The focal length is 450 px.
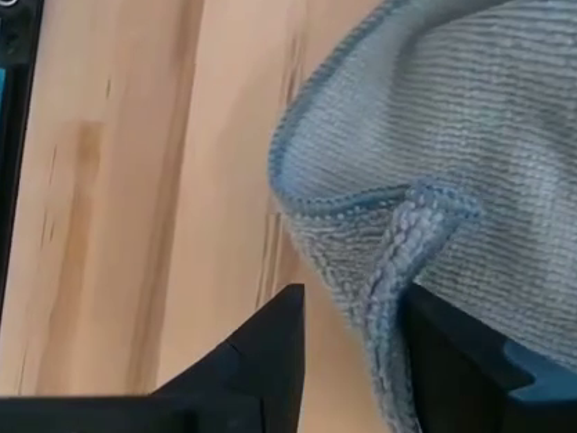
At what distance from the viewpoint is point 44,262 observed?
0.623ft

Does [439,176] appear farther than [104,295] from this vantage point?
No

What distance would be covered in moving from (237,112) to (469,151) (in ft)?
0.256

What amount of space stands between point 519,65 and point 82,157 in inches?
6.34

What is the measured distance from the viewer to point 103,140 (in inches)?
7.12

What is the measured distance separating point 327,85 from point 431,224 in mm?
48

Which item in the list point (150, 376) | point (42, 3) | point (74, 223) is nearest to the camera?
point (150, 376)

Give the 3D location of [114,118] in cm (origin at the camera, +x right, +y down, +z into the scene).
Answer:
(-6.8, -3.8, 17.9)

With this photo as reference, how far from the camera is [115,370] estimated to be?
0.165 metres

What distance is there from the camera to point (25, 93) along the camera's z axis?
0.207 metres

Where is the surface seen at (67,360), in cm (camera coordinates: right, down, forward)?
(-8.7, 5.7, 17.8)

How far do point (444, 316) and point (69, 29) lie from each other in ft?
0.641

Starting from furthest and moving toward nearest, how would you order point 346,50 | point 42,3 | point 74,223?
1. point 42,3
2. point 74,223
3. point 346,50

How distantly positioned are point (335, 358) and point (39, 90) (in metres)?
0.174

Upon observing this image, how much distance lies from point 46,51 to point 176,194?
10.3 centimetres

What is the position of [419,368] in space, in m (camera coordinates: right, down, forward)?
(0.026, 0.030, 0.086)

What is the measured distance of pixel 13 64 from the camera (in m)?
0.210

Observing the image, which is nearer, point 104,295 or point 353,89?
point 353,89

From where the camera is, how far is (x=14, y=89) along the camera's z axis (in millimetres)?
211

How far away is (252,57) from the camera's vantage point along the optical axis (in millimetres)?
151

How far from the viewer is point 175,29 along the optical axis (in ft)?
0.553

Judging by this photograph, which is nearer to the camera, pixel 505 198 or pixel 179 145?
pixel 505 198

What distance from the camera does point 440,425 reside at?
0.077 metres
